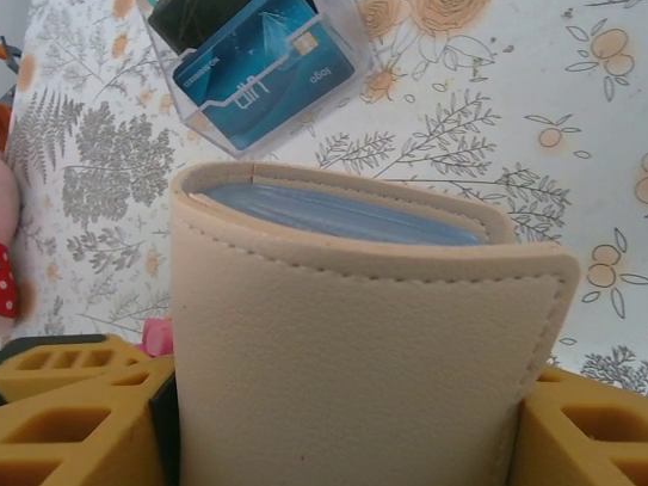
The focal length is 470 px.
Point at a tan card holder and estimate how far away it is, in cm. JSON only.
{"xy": [347, 365], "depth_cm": 5.7}
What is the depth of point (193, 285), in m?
0.063
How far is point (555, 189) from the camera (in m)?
0.192
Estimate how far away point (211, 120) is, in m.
0.265
